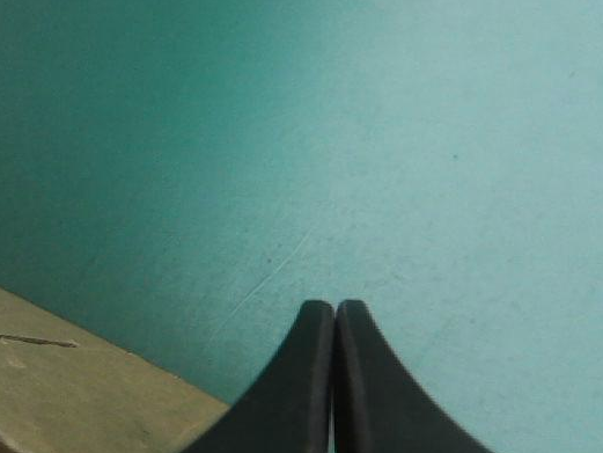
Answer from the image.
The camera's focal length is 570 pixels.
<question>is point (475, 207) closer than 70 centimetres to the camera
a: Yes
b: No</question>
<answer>a</answer>
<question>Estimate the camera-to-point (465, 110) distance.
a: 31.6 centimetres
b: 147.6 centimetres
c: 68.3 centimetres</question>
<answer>a</answer>
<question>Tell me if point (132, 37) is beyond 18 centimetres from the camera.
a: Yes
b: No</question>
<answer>a</answer>
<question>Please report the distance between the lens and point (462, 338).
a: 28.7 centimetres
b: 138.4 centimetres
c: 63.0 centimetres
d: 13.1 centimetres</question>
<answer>a</answer>
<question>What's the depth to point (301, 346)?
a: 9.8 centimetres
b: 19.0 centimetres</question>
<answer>a</answer>
